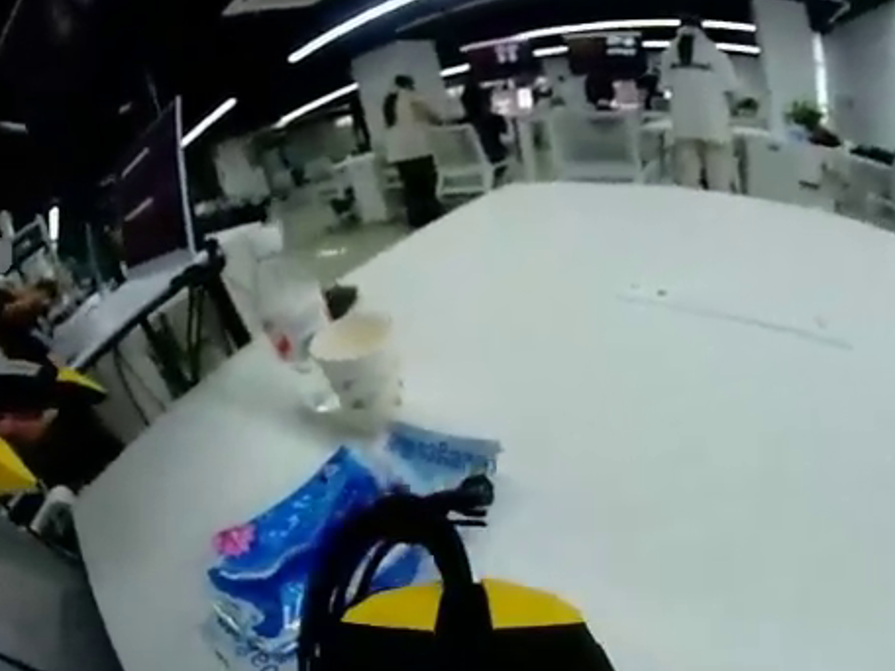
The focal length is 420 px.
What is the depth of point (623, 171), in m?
2.039
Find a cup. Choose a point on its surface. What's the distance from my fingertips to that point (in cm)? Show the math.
Where the fingertips would meet: at (486, 555), depth ≈ 12.8 cm
Cup: at (352, 352), depth ≈ 30.8 cm
Ahead = object depth - fingertip depth = 30.8 - 12.8 = 18.0 cm
Right of the fingertips ≈ -8.7 cm
Down from the fingertips ≈ -8.1 cm
Distance = √(ahead² + right² + down²) = √(18.0² + (-8.7)² + (-8.1)²) = 21.6 cm
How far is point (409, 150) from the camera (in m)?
2.812
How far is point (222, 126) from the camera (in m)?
3.649
